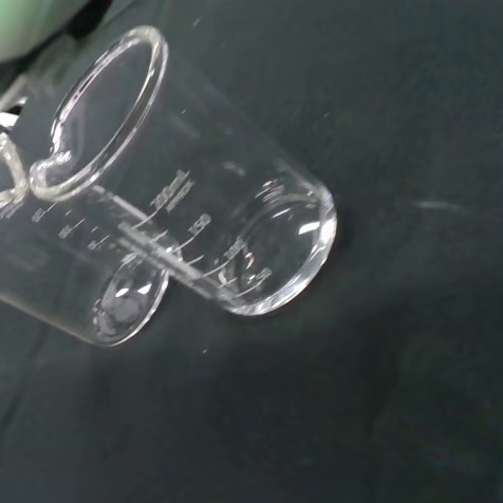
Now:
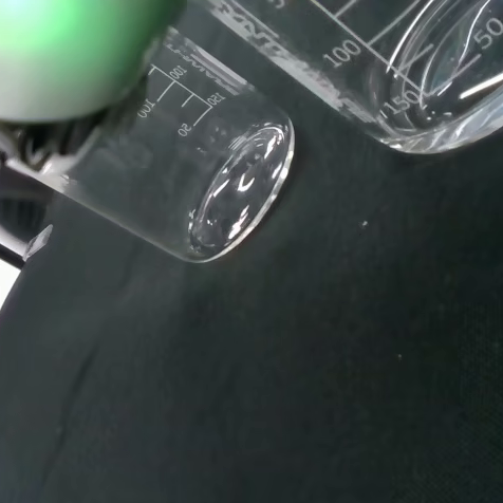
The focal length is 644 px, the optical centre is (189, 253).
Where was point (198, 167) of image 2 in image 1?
[102, 272]
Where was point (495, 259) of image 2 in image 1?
[264, 391]
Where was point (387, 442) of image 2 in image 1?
[207, 487]
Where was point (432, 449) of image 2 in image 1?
[227, 493]
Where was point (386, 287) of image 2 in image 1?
[214, 395]
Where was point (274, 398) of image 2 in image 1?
[149, 455]
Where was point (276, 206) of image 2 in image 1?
[154, 318]
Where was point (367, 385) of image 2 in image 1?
[200, 453]
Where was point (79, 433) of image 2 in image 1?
[8, 464]
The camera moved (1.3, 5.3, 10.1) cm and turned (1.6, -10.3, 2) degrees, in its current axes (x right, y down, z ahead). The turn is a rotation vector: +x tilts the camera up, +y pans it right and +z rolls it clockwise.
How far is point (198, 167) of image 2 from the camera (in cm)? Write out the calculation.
Match in image 1: (102, 272)
Lens distortion: small
Corrected for the turn = (102, 272) rotated by (-1.6, 10.3, -2) degrees = (219, 291)
Shift in y = 291 - 167 = 124 px
Pixels from centre = 291 - 253 = 38 px
Depth = (focal length * move down - pixels from centre * move ahead) / shift = (644 * 5.3 - 38 * 10.1) / 124 = (3413.2 - 383.8) / 124 = 3029.4 / 124 = 24.4 cm
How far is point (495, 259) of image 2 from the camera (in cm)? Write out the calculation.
Match in image 1: (264, 391)
Lens distortion: small
Corrected for the turn = (264, 391) rotated by (-1.6, 10.3, -2) degrees = (391, 411)
Shift in y = 411 - 259 = 152 px
Pixels from centre = 411 - 253 = 158 px
Depth = (focal length * move down - pixels from centre * move ahead) / shift = (644 * 5.3 - 158 * 10.1) / 152 = (3413.2 - 1595.8) / 152 = 1817.4 / 152 = 12.0 cm
